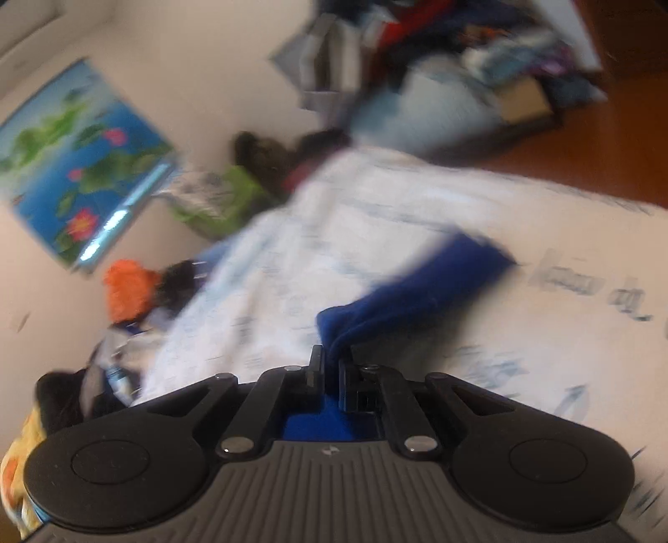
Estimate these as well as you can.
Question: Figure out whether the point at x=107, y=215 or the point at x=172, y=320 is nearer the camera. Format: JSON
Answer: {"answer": "point at x=172, y=320"}

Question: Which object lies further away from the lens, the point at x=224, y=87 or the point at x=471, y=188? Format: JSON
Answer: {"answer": "point at x=224, y=87"}

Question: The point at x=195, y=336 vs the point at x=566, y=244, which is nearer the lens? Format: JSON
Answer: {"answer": "point at x=566, y=244"}

